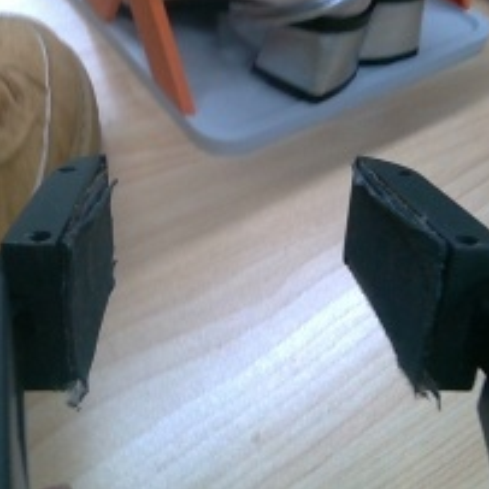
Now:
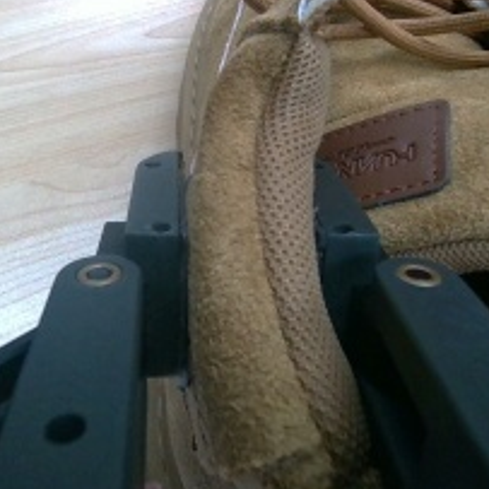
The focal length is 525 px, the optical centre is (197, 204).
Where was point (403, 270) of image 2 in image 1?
out of view
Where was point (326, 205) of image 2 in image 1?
out of view
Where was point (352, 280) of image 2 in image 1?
out of view
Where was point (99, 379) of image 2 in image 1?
on the gripper
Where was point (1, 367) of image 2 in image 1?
on the gripper
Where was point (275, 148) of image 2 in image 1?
out of view
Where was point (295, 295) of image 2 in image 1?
out of view
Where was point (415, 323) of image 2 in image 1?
on the gripper
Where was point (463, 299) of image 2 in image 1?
on the gripper
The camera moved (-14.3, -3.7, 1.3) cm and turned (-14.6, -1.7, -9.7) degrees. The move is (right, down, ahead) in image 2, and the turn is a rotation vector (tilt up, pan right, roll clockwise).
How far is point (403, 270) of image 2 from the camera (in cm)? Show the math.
In image 1: out of view, so can't triangulate
Estimated depth ≈ 7.6 cm
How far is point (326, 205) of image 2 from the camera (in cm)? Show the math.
In image 1: out of view, so can't triangulate
Estimated depth ≈ 9.0 cm
